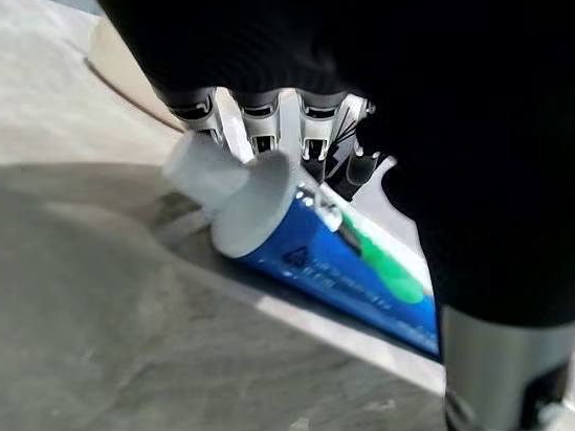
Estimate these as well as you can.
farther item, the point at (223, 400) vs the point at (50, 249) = point at (223, 400)
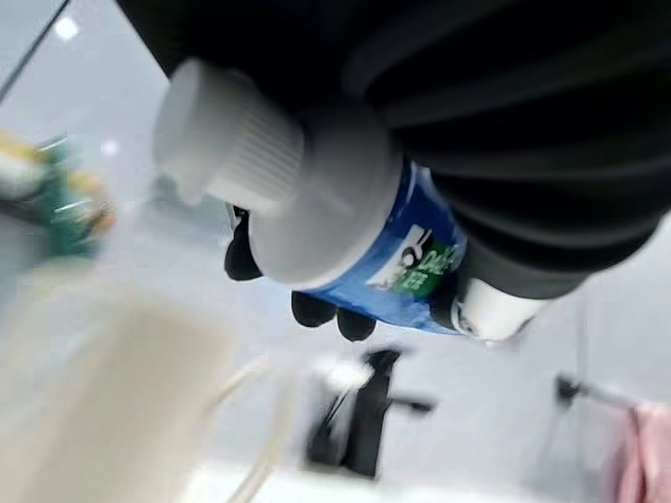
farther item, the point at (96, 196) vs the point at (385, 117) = point at (96, 196)
